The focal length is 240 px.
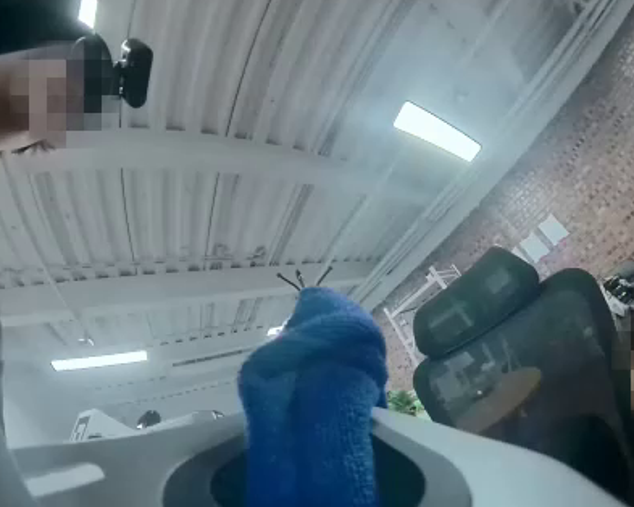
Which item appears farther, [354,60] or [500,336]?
[354,60]

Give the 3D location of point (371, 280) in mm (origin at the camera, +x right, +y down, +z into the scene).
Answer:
(913, 434, 3957)

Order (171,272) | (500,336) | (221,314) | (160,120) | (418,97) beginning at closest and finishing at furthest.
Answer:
(500,336) < (160,120) < (418,97) < (171,272) < (221,314)

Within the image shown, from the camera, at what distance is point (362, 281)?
3.973 metres

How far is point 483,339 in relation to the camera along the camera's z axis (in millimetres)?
515

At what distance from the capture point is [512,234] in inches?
95.73

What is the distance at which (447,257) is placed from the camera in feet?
10.483

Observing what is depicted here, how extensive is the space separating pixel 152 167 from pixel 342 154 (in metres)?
1.643

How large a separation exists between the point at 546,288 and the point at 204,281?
2.946m

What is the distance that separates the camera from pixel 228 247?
8.793ft

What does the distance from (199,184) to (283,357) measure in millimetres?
2232

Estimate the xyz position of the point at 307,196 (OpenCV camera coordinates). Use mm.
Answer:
(-103, -609, 2570)

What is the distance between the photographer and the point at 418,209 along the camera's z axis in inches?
136.49

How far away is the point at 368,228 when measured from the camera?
11.201 ft

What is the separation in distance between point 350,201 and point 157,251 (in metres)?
2.203

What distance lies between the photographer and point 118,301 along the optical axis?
214.2 centimetres

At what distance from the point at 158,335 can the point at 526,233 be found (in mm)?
5318

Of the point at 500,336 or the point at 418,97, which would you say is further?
the point at 418,97

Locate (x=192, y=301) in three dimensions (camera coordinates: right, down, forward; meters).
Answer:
(-1.438, 0.524, 2.599)

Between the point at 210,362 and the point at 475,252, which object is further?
the point at 210,362

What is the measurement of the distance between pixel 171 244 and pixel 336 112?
6.535 feet

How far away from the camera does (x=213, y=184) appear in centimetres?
202.9

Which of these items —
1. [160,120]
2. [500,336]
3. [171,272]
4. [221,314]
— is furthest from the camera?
[221,314]
